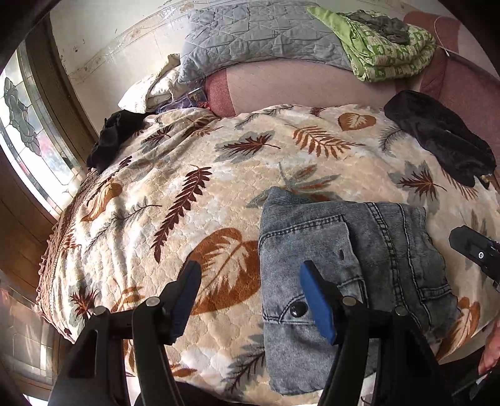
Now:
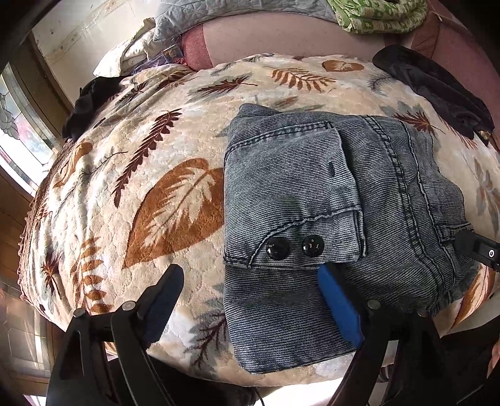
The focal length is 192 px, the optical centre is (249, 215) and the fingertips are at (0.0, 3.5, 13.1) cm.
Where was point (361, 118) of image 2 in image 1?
[367, 207]
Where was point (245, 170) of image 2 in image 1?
[279, 255]
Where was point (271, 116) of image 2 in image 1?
[298, 207]
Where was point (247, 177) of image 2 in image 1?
[280, 261]
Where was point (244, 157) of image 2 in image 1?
[279, 245]
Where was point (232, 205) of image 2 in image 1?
[269, 280]
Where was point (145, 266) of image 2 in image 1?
[192, 318]
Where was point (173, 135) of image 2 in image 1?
[206, 198]
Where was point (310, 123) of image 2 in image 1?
[328, 217]
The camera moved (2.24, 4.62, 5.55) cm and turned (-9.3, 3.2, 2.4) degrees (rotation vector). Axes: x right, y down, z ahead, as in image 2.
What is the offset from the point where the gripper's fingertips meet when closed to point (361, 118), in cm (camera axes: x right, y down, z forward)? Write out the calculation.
Same point in image 1: (367, 207)
Lens distortion: too large to triangulate
Depth by eye: about 13.6 cm
Right of the camera: about 10.2 cm
Down from the camera: about -8.8 cm
Offset = (right, down, depth) - fingertips = (10.2, -8.8, 13.6) - (0.0, 3.5, 13.1) = (10.2, -12.3, 0.5) cm
Would the fingertips close on that exact spot? no
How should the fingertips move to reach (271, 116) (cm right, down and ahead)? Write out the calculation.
Same point in image 1: (298, 207)
Lens distortion: too large to triangulate
Depth by eye: about 16.1 cm
Right of the camera: about 2.1 cm
Down from the camera: about -9.2 cm
Offset = (right, down, depth) - fingertips = (2.1, -9.2, 16.1) - (0.0, 3.5, 13.1) = (2.1, -12.7, 3.0) cm
Would the fingertips close on that exact spot? no
